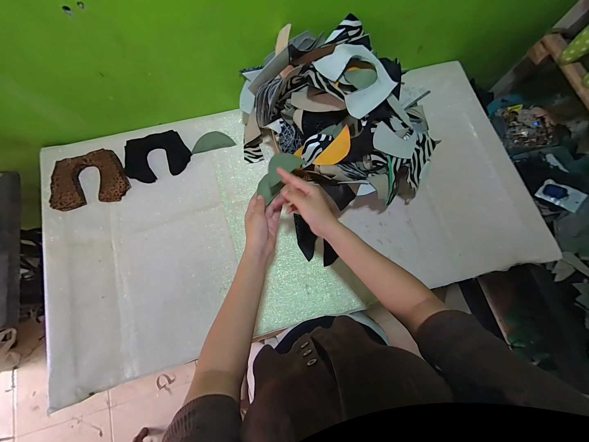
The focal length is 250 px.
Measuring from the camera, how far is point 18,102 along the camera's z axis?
510 millimetres

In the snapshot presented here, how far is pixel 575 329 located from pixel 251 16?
110.3cm

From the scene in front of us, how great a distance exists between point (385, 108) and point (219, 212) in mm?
443

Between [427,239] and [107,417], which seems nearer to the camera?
[427,239]

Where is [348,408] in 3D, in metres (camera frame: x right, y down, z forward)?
(0.049, 0.171, 0.226)

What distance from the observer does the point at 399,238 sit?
617mm

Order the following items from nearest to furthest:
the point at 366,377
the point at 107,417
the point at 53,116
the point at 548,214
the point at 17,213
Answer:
1. the point at 366,377
2. the point at 53,116
3. the point at 17,213
4. the point at 548,214
5. the point at 107,417

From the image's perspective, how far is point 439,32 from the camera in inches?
25.31

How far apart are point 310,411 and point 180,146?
647 millimetres

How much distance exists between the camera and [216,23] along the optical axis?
0.491m

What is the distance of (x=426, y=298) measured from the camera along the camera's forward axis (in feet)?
1.266

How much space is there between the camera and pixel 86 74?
19.85 inches

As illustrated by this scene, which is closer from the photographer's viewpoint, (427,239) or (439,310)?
(439,310)

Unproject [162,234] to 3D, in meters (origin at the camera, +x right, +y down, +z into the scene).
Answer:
(-0.324, 0.033, 0.609)

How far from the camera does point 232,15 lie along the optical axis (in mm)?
483

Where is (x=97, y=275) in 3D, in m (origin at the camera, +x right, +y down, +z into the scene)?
(-0.455, 0.127, 0.573)

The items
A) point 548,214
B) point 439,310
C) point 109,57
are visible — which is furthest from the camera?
point 548,214

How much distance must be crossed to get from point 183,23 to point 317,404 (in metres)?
0.642

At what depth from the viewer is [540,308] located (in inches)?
27.50

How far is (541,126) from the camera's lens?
29.81 inches

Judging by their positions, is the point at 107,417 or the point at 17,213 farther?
the point at 107,417

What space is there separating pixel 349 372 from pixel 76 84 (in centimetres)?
72.4

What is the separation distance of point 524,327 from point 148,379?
157.8 centimetres
